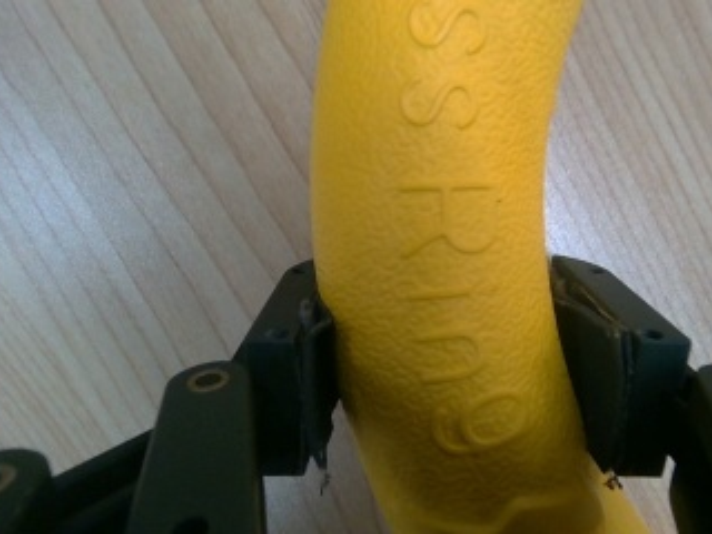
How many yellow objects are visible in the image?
One yellow object.
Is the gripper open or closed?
The gripper is closed around the object between its jaws.
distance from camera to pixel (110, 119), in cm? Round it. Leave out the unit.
11
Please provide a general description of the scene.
A curved yellow object with a textured surface and raised lettering lies between the dark jaws of a gripper. The surface beneath it has a light wood-grain pattern.
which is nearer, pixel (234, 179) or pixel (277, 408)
pixel (277, 408)
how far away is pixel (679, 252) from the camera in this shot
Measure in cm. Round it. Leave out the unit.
10
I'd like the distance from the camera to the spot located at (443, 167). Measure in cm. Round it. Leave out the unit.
6
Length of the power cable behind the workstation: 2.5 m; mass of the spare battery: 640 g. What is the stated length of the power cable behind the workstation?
The stated length of the power cable is 2.5 m.
